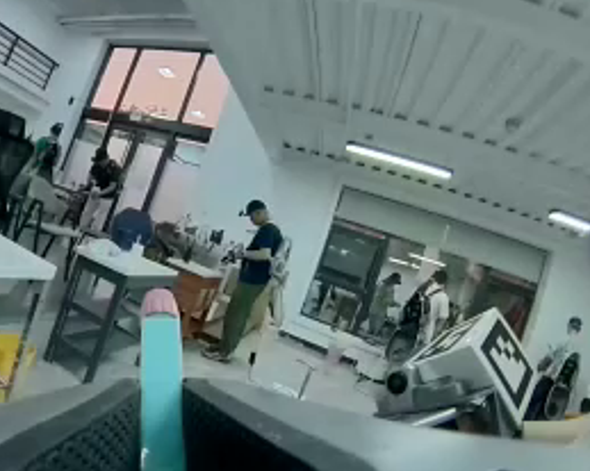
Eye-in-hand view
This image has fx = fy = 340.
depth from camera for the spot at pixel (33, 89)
5.25 m
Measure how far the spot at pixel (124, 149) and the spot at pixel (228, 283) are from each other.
3.72 m
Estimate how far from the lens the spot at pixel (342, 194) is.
5.53 m
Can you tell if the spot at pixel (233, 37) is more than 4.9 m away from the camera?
no
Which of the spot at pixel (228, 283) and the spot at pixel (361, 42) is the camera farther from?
the spot at pixel (228, 283)
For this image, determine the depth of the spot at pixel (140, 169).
5.61 m
